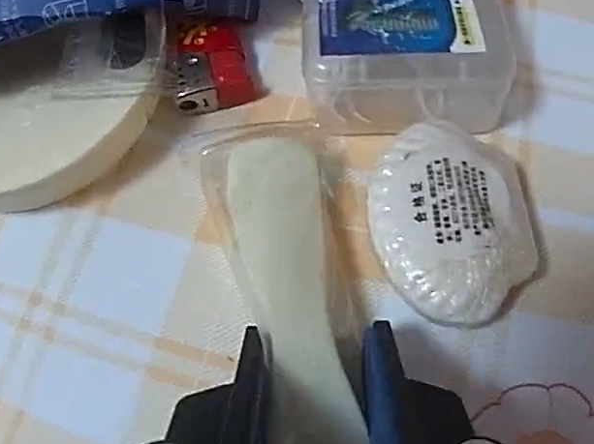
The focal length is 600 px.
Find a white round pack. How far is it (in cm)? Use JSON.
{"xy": [452, 237], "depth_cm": 12.9}
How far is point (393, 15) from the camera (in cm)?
14.5
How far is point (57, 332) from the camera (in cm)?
13.7
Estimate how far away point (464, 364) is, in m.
0.13
